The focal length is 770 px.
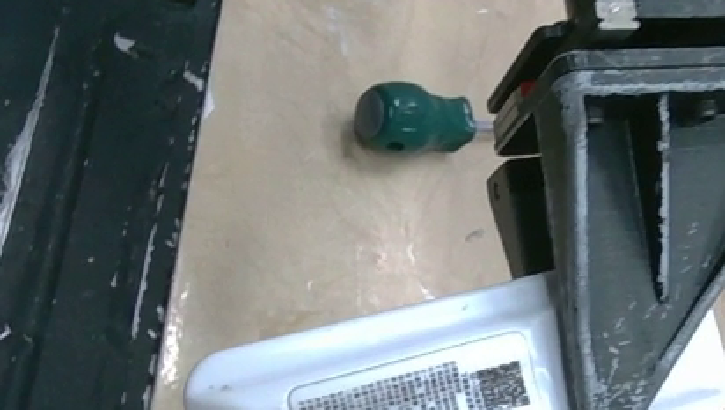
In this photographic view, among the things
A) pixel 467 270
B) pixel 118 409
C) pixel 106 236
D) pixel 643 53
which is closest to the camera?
pixel 643 53

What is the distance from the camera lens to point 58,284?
0.30 metres

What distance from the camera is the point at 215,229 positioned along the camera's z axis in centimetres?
33.6

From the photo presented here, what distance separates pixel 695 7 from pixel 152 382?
0.765 feet

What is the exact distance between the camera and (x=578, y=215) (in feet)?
0.54

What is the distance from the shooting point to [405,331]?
17.5 centimetres

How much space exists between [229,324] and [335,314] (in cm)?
4.6

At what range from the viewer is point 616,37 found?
166 mm

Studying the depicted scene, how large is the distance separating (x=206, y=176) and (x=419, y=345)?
7.58 inches

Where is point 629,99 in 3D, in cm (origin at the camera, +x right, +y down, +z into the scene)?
(5.9, -2.4, 16.6)

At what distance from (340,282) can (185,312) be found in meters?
0.07

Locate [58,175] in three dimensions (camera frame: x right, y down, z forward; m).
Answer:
(-0.115, -0.010, 0.321)

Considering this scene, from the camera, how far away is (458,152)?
0.41m

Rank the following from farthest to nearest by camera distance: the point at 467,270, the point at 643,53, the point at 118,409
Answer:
the point at 467,270 → the point at 118,409 → the point at 643,53

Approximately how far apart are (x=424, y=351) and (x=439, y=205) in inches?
8.70

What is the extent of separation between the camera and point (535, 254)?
0.665 ft

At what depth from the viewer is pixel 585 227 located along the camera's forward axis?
0.17m

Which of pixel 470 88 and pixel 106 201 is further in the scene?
pixel 470 88

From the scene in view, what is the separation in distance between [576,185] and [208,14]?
25.9cm

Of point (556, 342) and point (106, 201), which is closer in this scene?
point (556, 342)

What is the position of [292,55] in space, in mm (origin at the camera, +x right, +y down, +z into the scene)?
(-31, -71, 389)

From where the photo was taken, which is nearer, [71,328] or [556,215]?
[556,215]

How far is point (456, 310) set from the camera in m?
0.18
